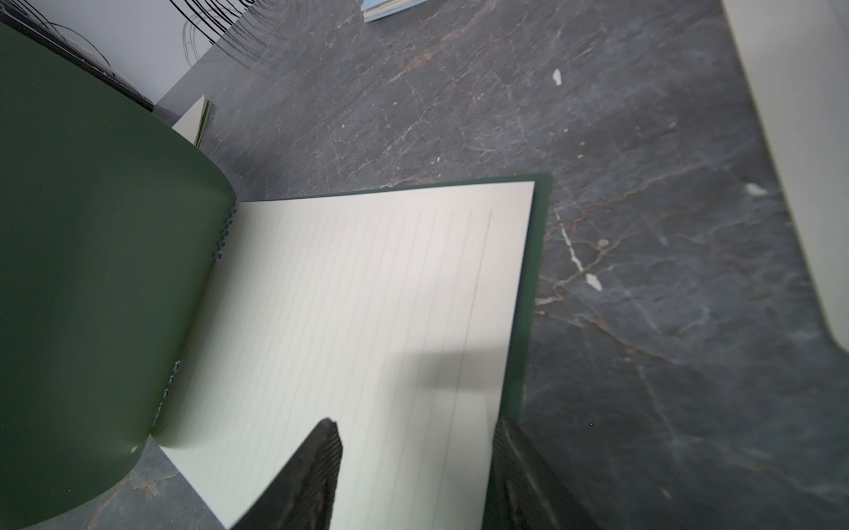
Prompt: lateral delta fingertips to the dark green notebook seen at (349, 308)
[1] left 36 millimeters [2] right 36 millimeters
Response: 1

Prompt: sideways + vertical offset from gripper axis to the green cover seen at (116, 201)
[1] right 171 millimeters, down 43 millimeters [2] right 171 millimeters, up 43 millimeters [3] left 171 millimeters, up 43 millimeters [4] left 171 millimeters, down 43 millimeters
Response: 3

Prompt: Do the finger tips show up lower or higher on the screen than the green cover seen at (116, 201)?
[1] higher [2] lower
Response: 2

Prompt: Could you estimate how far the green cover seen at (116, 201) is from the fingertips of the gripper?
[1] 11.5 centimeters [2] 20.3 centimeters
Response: 2

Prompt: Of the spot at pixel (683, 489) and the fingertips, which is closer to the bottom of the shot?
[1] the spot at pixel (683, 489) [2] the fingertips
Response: 1

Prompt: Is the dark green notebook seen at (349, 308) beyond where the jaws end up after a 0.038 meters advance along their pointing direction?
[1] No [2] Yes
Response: 2

